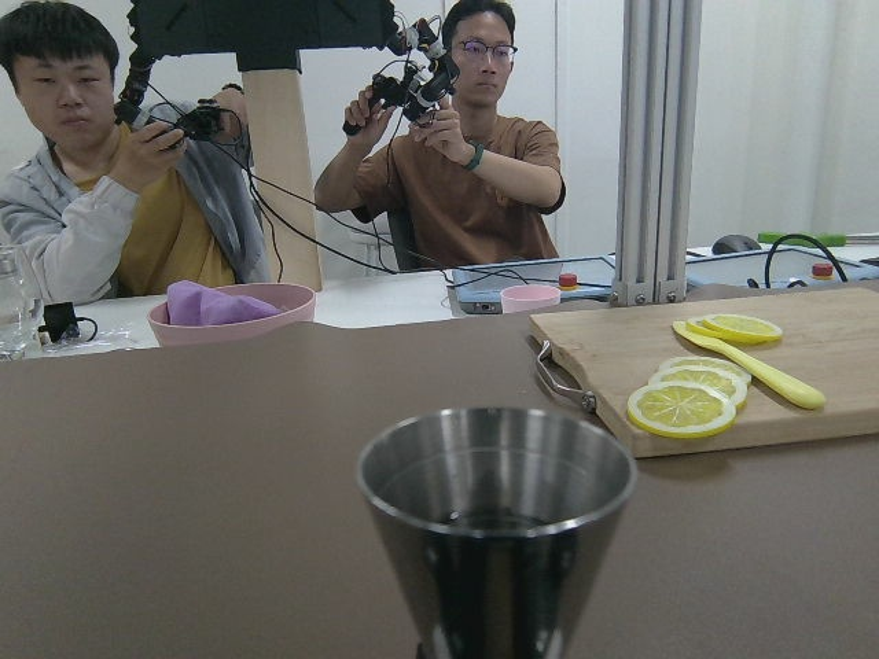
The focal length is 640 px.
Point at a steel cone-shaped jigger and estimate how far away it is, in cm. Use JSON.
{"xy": [499, 504], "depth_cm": 19.7}
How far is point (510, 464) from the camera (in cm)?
19.9
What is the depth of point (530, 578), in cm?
14.2
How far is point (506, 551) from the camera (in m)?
0.14
